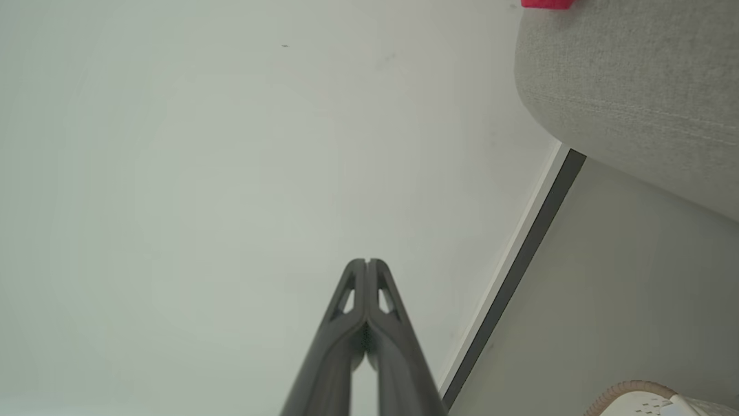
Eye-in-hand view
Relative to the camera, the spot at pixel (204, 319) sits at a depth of 28.9 inches.
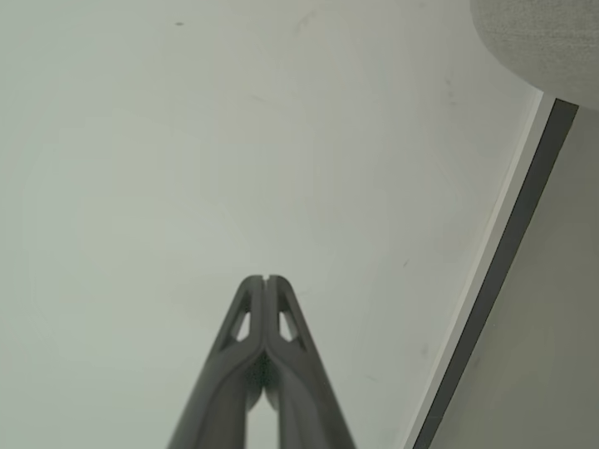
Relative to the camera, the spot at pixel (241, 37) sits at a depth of 21.9 inches.
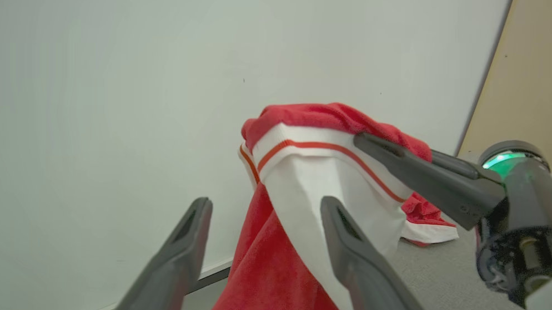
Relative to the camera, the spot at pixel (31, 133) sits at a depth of 17.4 inches.
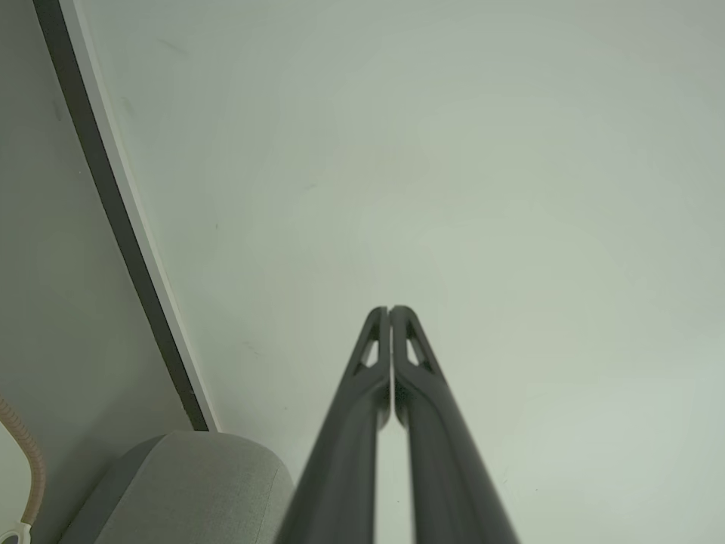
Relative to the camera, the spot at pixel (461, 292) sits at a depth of 28.2 inches.
